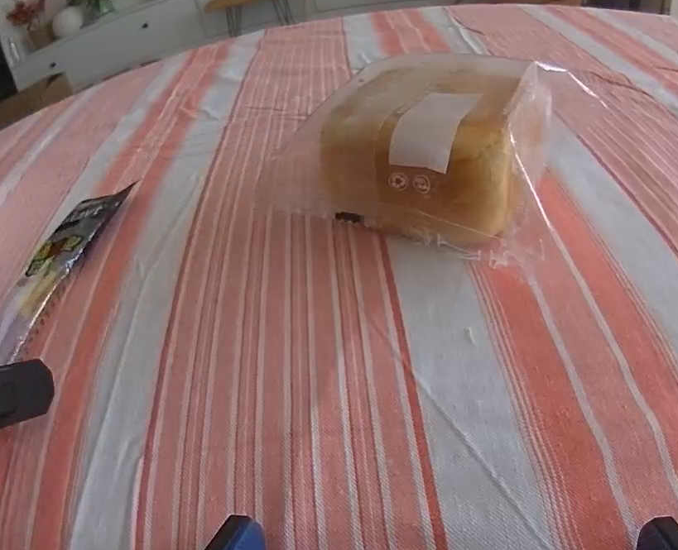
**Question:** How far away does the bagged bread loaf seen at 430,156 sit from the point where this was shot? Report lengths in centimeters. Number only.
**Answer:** 15.5

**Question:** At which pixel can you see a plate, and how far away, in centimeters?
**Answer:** Plate not visible

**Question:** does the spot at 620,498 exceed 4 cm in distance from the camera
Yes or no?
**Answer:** Yes

